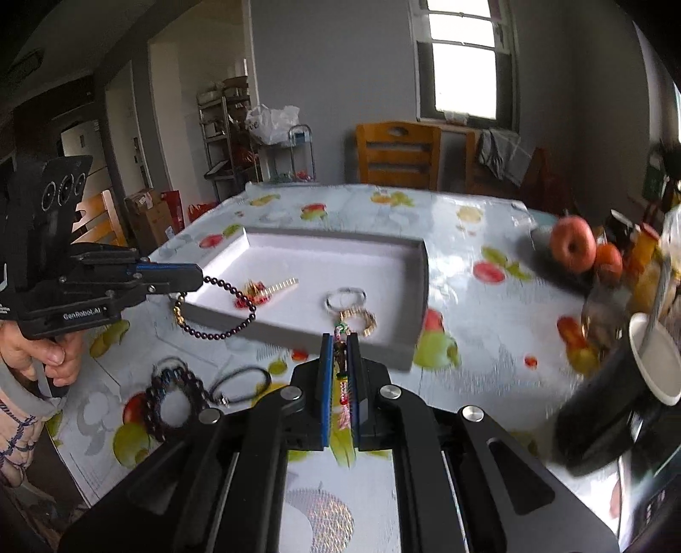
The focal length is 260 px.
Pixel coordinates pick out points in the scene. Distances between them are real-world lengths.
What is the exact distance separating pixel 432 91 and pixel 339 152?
63.2 centimetres

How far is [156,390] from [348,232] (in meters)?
0.323

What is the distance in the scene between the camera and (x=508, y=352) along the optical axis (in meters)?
0.226

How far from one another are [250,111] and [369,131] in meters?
0.706

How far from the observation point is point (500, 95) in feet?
2.994

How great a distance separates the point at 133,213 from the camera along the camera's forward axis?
1.673 meters

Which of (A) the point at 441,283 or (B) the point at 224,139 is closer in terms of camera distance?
(A) the point at 441,283

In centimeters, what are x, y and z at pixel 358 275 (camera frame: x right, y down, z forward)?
(2.8, -0.5, 35.0)

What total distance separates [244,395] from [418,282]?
0.779ft

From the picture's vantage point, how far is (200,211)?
2.185 meters

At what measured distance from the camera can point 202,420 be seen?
0.208 feet

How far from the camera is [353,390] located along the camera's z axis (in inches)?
3.36

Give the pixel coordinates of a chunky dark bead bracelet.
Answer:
(171, 396)

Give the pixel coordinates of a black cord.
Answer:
(244, 383)

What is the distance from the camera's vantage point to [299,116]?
4.178 ft

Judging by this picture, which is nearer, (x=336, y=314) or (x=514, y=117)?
(x=336, y=314)

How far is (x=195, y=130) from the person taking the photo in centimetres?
203.2

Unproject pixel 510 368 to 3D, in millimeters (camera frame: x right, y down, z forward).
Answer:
(173, 89, 210)

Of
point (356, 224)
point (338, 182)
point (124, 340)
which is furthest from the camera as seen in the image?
point (338, 182)
